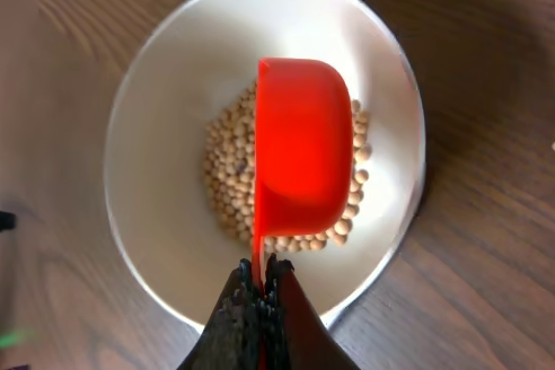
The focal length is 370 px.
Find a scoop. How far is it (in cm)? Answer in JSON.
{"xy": [304, 123], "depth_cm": 9.7}
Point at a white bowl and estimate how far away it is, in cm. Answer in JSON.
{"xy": [273, 14], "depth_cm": 18.9}
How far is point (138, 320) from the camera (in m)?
0.320
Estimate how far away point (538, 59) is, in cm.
19.9
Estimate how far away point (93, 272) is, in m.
0.355
